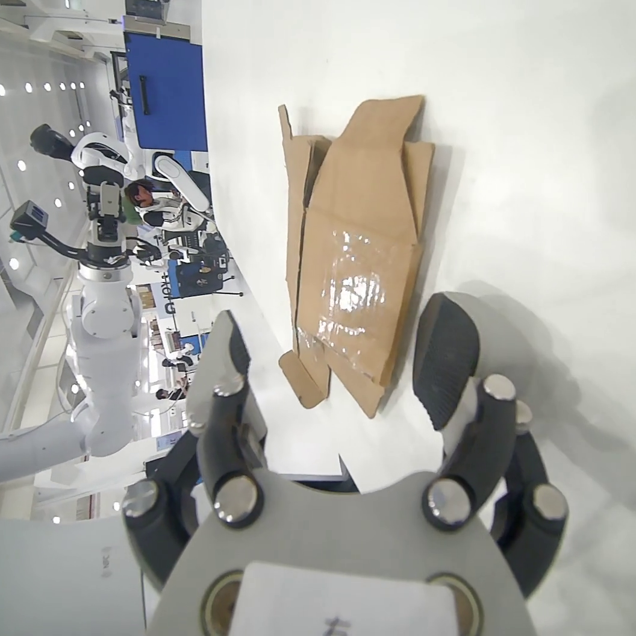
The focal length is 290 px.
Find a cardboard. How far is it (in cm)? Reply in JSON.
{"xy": [357, 191], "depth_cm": 13.9}
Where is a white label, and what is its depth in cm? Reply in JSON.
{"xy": [279, 599], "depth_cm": 4.4}
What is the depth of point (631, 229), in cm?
6.8
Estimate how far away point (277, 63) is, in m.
0.232
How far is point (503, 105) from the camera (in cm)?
8.9
